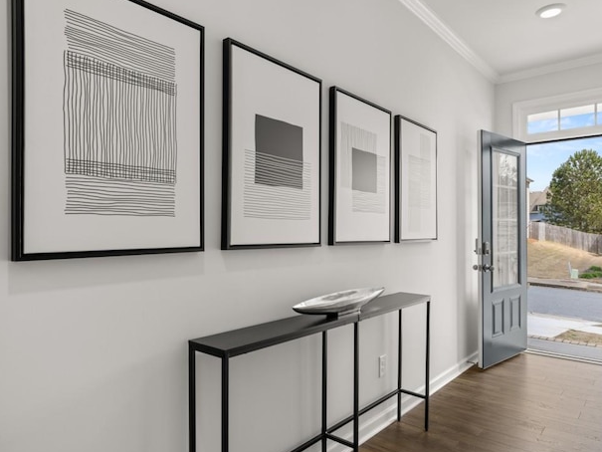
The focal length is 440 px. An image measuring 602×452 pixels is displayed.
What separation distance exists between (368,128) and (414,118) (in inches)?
27.2

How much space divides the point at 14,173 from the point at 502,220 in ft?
12.7

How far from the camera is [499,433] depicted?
2.54 m

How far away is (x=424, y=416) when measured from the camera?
276 centimetres

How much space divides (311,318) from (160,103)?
1.07 meters

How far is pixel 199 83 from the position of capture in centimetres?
158

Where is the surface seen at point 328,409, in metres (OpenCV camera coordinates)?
(0.14, 0.92, 2.23)

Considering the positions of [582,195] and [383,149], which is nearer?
[383,149]

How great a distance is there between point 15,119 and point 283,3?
129 cm

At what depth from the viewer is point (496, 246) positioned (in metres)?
3.89

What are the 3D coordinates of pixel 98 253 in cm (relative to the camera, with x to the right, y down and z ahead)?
(-59, 8, 129)

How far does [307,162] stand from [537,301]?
4.69 meters

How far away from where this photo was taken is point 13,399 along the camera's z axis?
1141 mm

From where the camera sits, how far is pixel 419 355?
307cm

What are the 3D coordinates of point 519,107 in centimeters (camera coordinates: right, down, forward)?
(218, -118, 442)

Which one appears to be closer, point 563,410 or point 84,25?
point 84,25

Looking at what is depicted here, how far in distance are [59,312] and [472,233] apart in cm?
353

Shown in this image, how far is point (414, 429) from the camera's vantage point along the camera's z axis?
2.60 metres

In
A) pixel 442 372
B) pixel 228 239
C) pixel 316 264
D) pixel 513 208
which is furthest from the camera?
pixel 513 208

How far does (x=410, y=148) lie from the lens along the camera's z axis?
2.91m

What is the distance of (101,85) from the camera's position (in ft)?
4.28

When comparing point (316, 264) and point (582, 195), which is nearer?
point (316, 264)

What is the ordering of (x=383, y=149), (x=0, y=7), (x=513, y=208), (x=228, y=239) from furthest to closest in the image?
(x=513, y=208) → (x=383, y=149) → (x=228, y=239) → (x=0, y=7)
